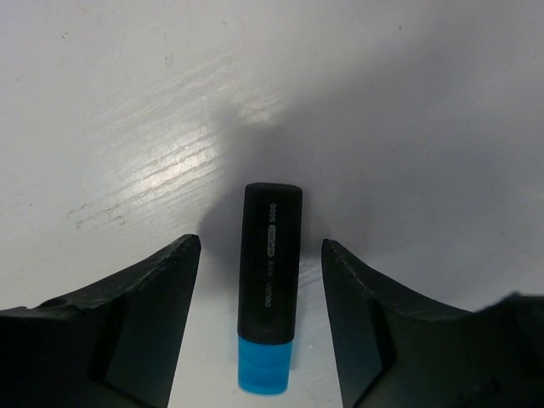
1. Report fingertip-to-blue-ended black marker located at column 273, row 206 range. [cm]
Approx. 2.3 cm
